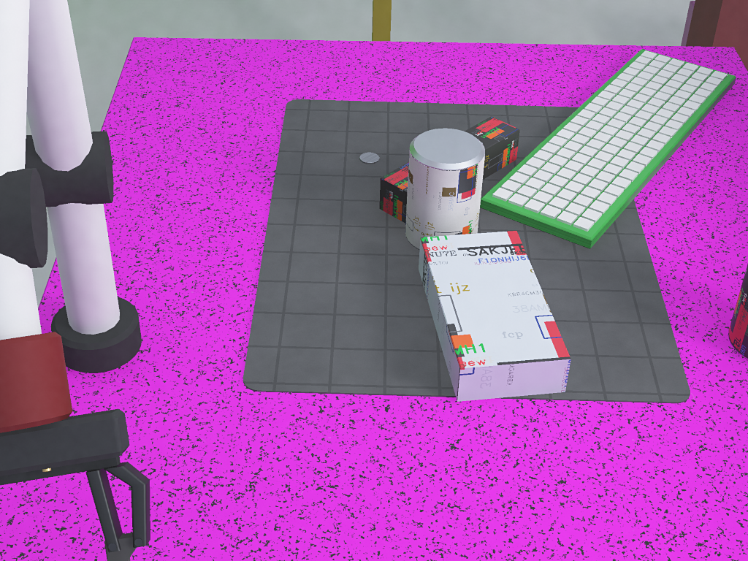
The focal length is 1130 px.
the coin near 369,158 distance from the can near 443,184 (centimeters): 21.6
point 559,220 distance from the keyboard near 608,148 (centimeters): 16.0
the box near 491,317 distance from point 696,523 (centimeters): 24.8
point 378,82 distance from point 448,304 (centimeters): 49.8
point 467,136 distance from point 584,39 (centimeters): 240.2
